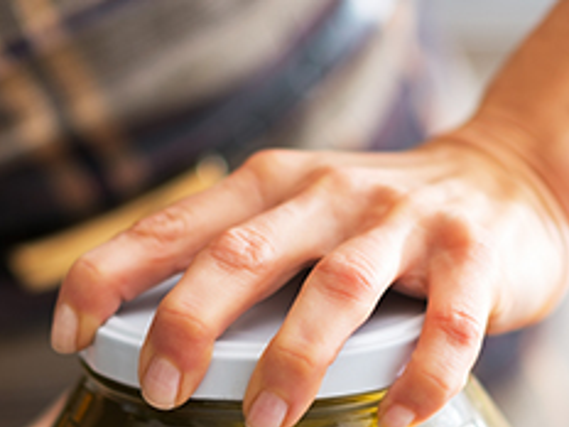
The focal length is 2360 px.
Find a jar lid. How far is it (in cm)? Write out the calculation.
Pixel: (253, 339)
Endpoints: (82, 352), (418, 339)
Apparent span = sqrt((418 - 82)**2 + (352 - 339)**2) = 336 px
Physical span ~ 9.7 cm
Depth = focal length * physical span / apparent span = 2360 * 9.7 / 336 = 68.1 cm
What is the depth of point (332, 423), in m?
0.679
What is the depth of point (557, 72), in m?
0.778
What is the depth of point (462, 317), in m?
0.678
